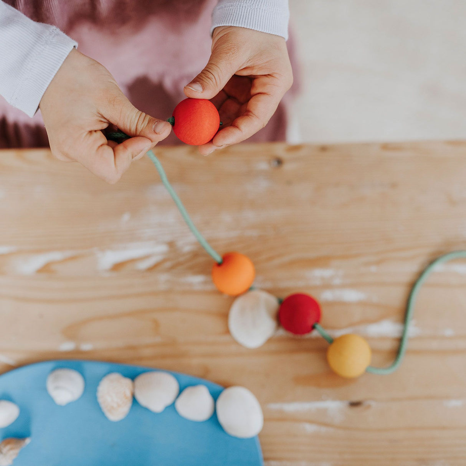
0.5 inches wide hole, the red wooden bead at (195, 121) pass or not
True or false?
False

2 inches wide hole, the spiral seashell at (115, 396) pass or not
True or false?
True

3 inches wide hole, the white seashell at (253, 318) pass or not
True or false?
True

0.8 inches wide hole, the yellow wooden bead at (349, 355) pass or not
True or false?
False

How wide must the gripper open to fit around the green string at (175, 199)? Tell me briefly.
The green string at (175, 199) is roughly 0.4 centimetres across.

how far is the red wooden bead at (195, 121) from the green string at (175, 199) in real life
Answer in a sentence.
The vector from the green string at (175, 199) to the red wooden bead at (195, 121) has a length of 6.9 centimetres.

